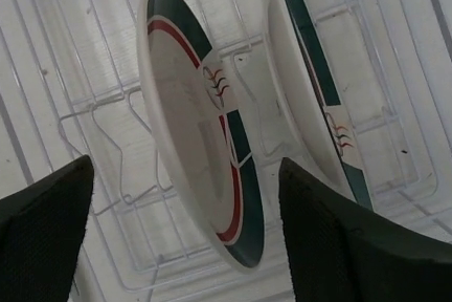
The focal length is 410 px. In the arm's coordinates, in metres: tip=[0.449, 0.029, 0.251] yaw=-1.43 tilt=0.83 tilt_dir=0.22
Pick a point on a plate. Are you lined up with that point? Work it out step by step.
Plate: at (184, 120)
Where the gripper would land if lowered vertically: (219, 122)
Offset right in the picture ~ -0.010 m
Offset up in the picture ~ 0.014 m
Picture right, in the arm's axes = (cos(yaw), sin(yaw)) = (cos(-1.43), sin(-1.43)) = (0.140, -0.990)
Picture up, in the arm's axes = (-sin(yaw), cos(yaw)) = (0.990, 0.140)
Move = offset right * picture right + offset up * picture up = -0.010 * (0.140, -0.990) + 0.014 * (0.990, 0.140) = (0.012, 0.012) m
New position = tip + move = (0.449, 0.029) + (0.012, 0.012) = (0.461, 0.041) m
Length of the move = sqrt(0.012**2 + 0.012**2) = 0.017 m
Lined up (within 0.02 m)? 0.017 < 0.02, so yes
